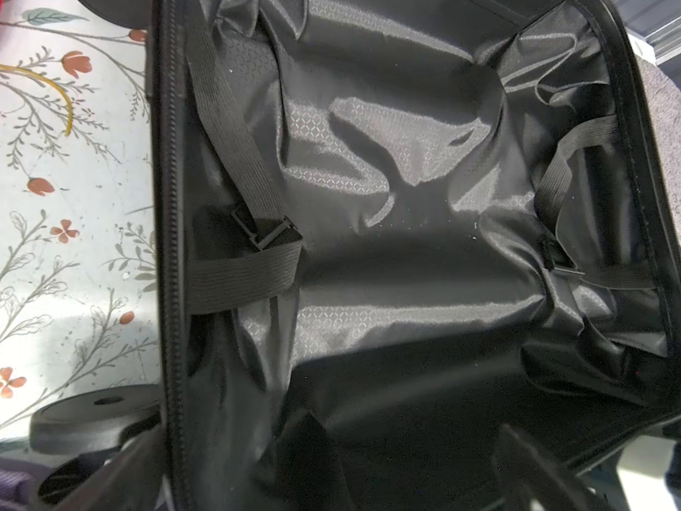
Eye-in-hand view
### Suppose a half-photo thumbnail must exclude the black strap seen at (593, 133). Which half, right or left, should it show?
left

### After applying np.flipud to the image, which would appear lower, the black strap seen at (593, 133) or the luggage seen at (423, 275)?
the black strap

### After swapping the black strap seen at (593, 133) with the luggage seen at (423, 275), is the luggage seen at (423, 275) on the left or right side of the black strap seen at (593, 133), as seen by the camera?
right

